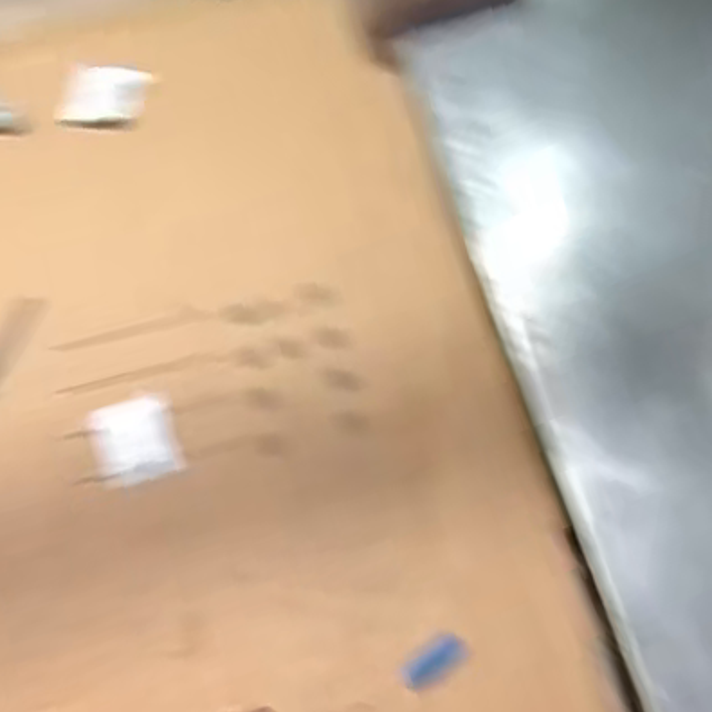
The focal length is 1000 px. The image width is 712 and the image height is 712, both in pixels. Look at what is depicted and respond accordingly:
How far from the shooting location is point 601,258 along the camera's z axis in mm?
703

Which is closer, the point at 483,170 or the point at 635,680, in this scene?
the point at 635,680

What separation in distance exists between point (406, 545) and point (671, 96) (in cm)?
37.6

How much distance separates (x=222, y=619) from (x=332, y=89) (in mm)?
388

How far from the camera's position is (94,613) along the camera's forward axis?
2.158 feet

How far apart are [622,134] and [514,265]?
134 mm

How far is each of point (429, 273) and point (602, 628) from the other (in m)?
0.26

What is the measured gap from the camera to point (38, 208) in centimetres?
73.3

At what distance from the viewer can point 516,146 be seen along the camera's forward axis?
0.73 metres

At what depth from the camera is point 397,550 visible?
67.6 cm

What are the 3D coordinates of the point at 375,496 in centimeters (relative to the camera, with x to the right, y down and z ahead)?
(1.3, 9.5, 68.4)

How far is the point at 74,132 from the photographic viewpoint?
2.466ft

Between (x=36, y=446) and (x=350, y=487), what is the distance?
0.21 metres

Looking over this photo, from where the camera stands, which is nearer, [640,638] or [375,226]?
[640,638]

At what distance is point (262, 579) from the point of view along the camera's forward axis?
669 millimetres

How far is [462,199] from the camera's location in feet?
2.34

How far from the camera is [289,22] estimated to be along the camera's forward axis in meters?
0.76

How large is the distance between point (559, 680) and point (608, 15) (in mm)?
473

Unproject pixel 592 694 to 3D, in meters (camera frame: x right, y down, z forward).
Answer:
(0.149, 0.213, 0.644)

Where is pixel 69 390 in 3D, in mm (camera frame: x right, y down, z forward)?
(-198, 24, 695)

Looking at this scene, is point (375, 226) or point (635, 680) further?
point (375, 226)
